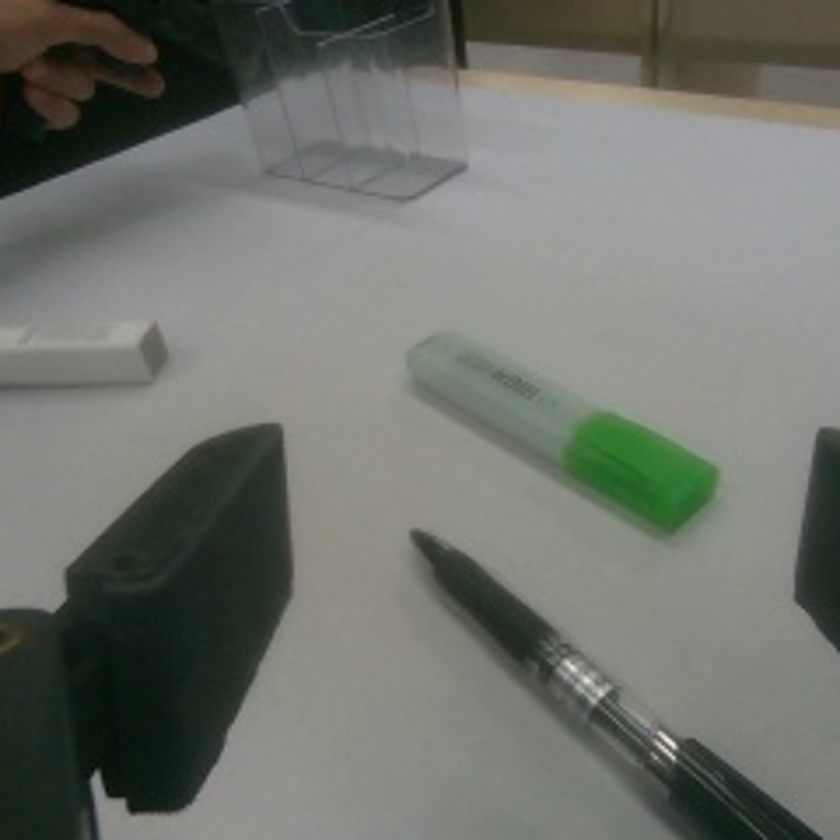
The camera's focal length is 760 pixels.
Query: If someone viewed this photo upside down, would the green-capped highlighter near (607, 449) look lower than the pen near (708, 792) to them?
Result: Yes.
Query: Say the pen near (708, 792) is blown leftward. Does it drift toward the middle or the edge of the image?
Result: The middle.
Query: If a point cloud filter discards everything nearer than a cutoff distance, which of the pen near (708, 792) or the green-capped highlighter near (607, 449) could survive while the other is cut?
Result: The green-capped highlighter.
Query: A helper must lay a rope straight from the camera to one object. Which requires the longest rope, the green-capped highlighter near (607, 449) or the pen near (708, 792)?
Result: The green-capped highlighter.
